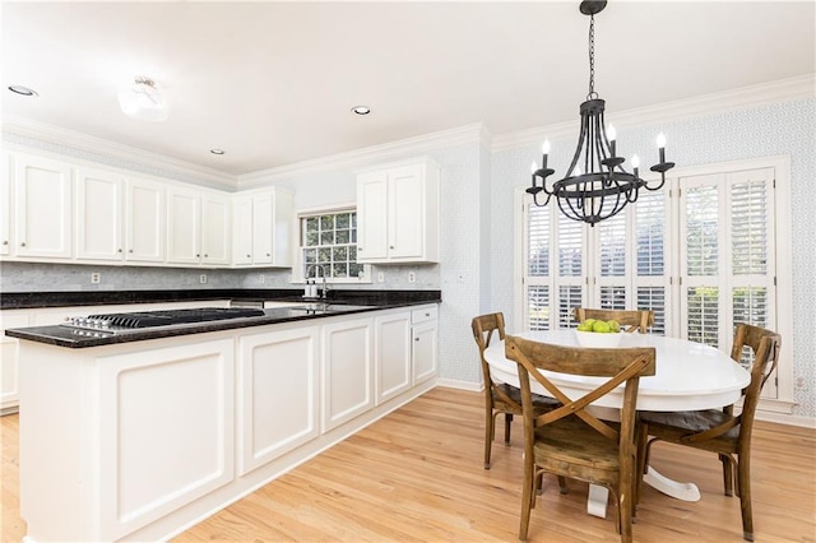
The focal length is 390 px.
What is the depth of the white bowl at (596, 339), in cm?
187.0
